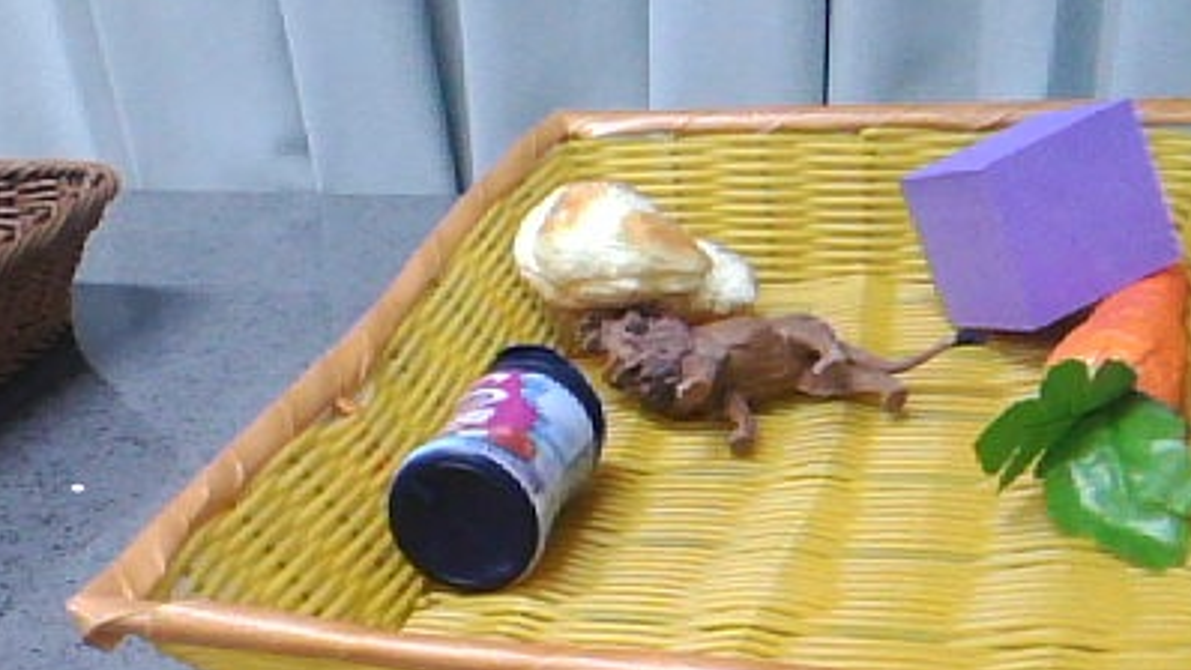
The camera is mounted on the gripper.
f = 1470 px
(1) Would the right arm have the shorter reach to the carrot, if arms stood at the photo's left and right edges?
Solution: yes
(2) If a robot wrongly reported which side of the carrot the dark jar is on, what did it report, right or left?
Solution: right
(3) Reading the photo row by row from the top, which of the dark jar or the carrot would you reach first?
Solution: the carrot
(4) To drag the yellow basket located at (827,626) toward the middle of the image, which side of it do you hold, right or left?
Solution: left
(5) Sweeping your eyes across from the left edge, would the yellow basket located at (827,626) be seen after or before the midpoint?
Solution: after
